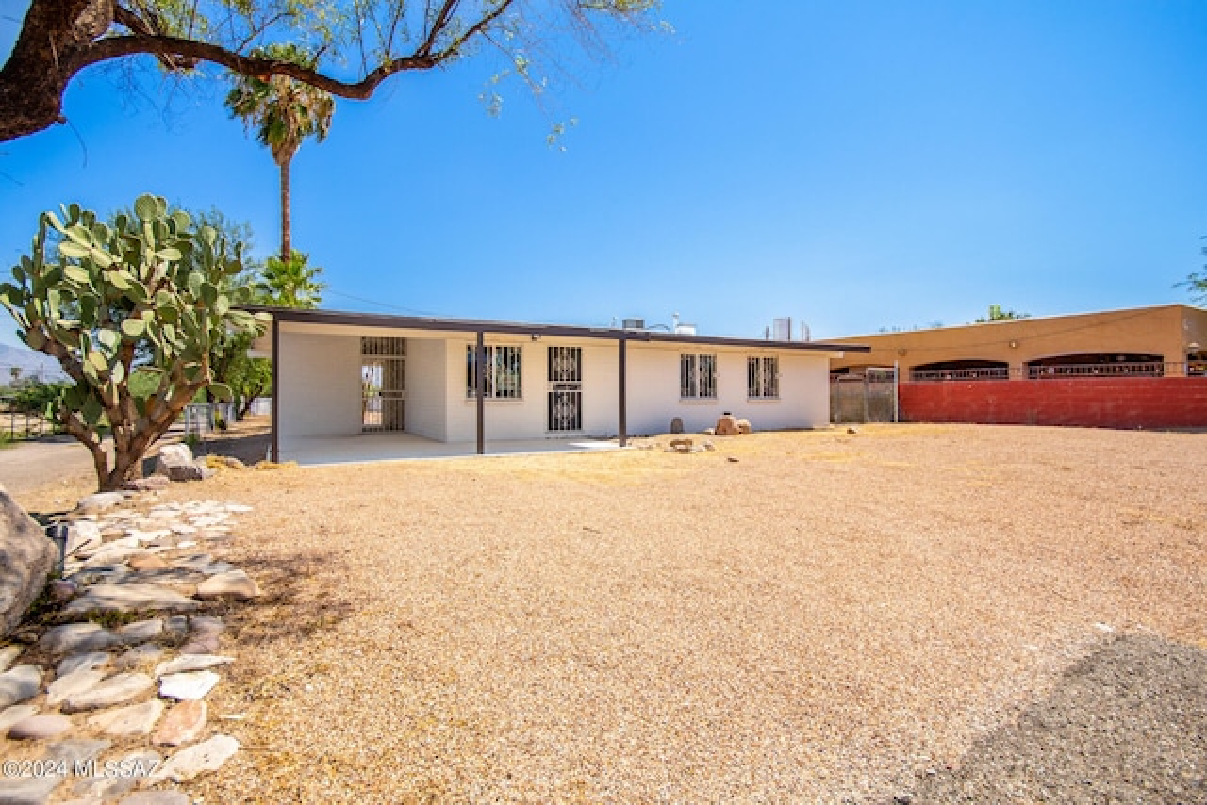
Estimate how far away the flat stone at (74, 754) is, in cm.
205.5
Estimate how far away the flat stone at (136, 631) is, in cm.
300.2
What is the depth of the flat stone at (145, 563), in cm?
418.4
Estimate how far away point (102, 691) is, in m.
2.443
